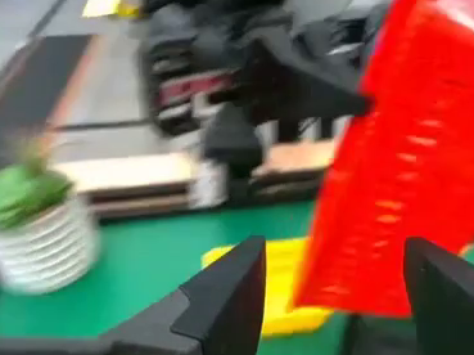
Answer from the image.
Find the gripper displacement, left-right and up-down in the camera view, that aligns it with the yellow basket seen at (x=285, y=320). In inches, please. left by 1.0, then down by 10.8
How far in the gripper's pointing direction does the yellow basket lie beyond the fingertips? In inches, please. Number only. 13.0
